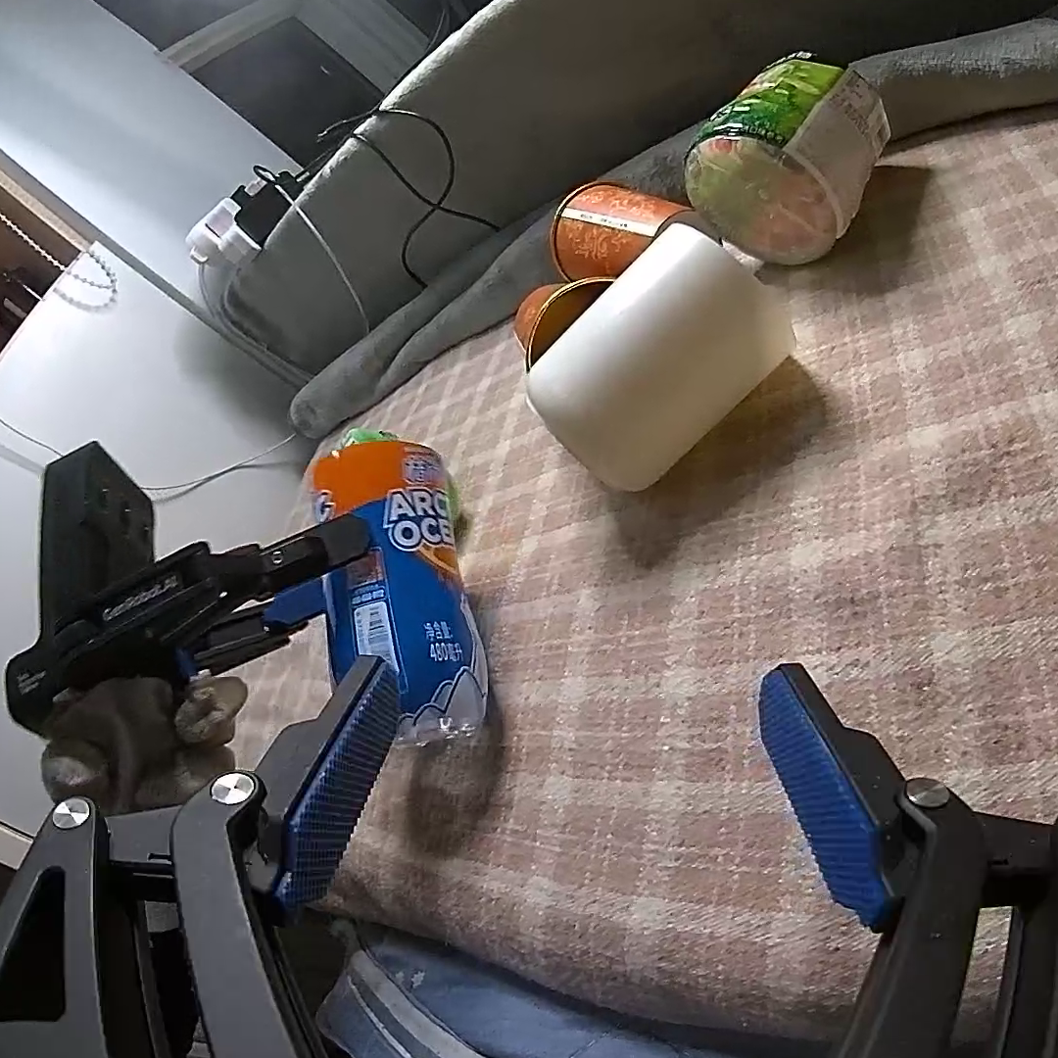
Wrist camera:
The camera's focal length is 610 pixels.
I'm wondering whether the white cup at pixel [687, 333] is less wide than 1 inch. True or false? False
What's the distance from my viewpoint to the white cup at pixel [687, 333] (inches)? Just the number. 8.2
